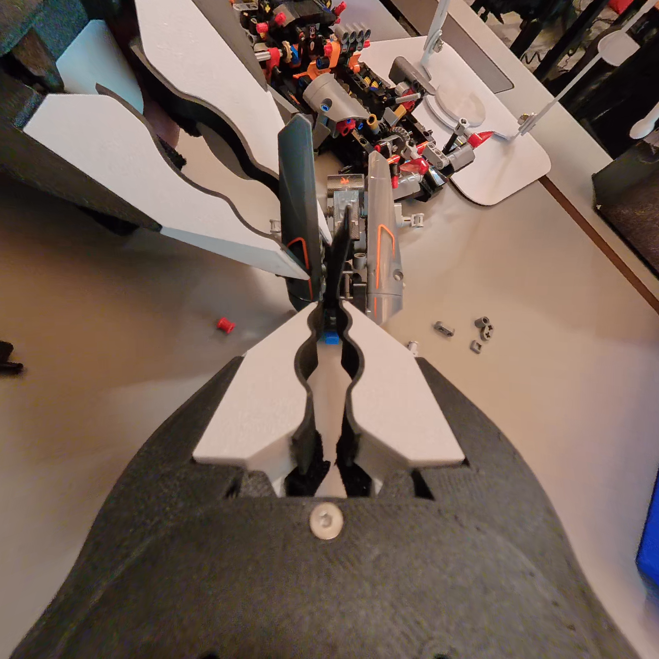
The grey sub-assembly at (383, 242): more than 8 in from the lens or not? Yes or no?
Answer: no
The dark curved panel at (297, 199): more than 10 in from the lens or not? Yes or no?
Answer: no
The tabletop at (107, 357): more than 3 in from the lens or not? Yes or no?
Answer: yes
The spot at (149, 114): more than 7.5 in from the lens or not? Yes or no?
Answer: no
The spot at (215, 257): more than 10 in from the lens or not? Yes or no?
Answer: no
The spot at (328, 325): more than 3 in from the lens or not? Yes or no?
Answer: yes
